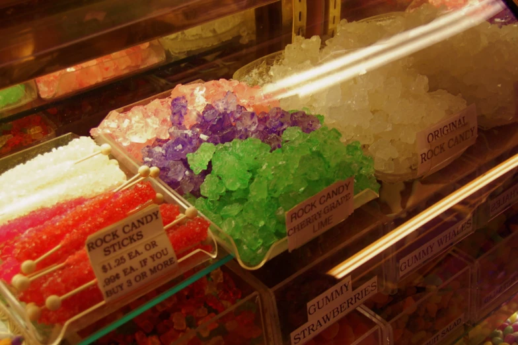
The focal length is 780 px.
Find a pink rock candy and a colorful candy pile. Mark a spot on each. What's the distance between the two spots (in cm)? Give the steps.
Pink rock candy: pixel (159, 112), depth ≈ 107.3 cm
Colorful candy pile: pixel (272, 182), depth ≈ 88.4 cm
Gap in the image plane ≈ 17.8 cm
Depth gap = 107.3 − 88.4 = 18.9 cm
Total distance = √(gap in the image plane² + depth gap²) = √(17.8² + 18.9²) = 26.0 cm
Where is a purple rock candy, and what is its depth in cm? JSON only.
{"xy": [216, 133], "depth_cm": 99.4}
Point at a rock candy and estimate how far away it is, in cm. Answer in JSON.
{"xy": [370, 98], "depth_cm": 106.1}
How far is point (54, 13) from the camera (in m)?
0.792
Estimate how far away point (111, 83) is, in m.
1.152
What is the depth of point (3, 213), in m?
0.877
